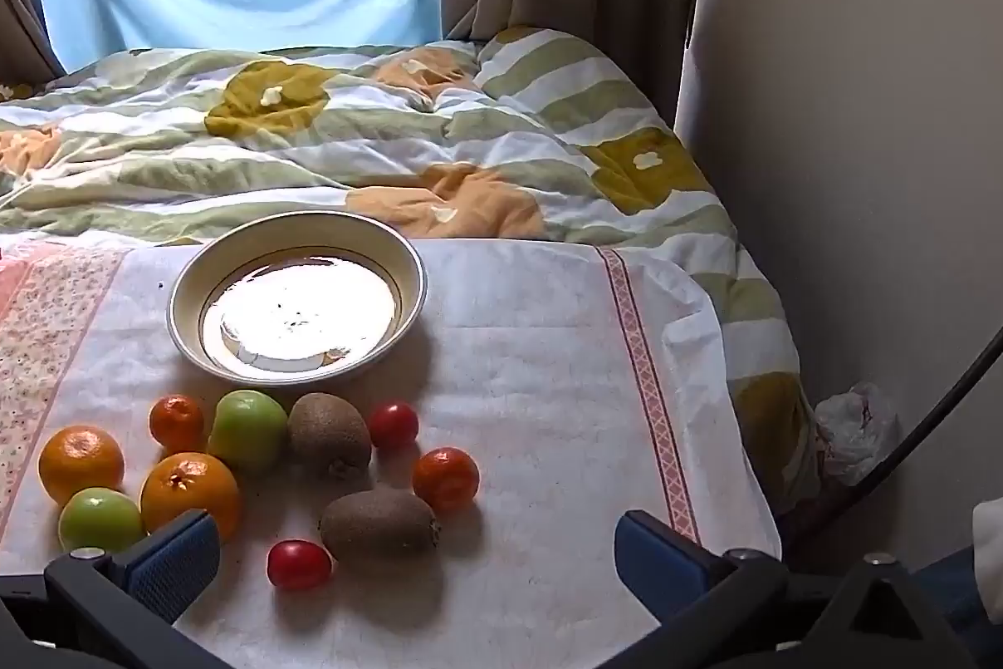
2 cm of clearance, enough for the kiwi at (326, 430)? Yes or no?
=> No.
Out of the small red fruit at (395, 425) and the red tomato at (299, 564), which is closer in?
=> red tomato
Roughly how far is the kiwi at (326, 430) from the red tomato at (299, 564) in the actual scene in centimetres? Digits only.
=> 8.3
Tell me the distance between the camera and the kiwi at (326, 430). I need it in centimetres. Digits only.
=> 36.7
